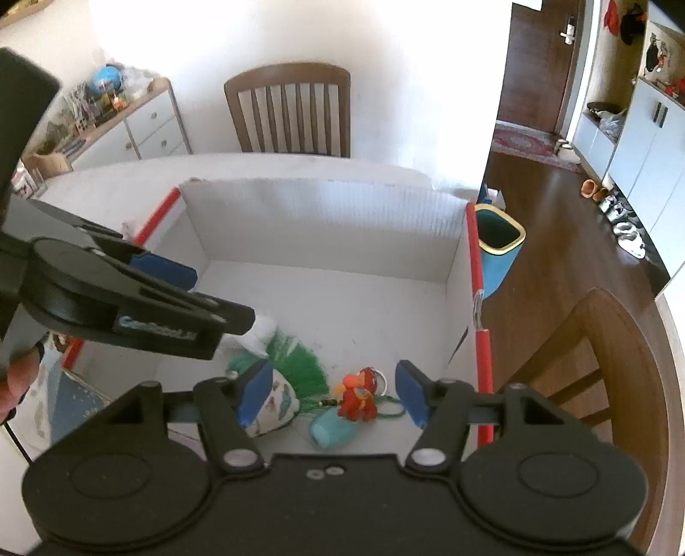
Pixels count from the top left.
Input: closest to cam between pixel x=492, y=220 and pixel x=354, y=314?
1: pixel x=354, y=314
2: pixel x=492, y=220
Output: 1
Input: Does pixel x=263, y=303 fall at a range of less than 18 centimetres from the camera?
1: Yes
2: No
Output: 2
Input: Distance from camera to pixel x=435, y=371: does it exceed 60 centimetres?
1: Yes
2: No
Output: 2
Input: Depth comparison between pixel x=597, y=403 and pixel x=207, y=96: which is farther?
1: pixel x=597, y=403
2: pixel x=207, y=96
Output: 2
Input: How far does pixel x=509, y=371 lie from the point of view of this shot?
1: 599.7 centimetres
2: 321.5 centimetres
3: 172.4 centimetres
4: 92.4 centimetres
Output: 4
